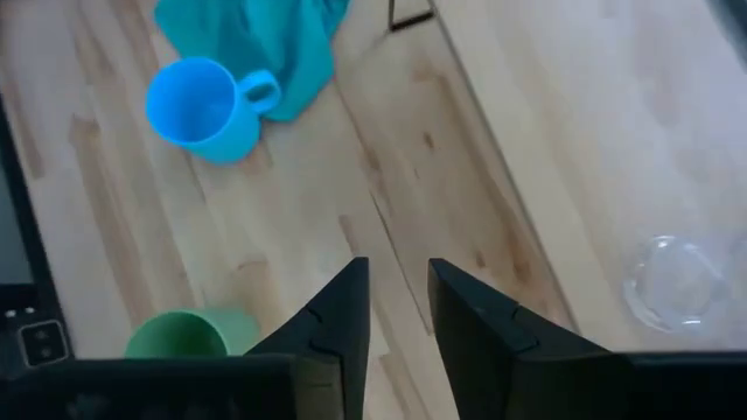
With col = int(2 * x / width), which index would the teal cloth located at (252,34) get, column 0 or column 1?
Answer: column 0
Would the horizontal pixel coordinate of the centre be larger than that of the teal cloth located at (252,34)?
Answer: yes
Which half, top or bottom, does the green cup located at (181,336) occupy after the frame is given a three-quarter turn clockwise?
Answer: bottom
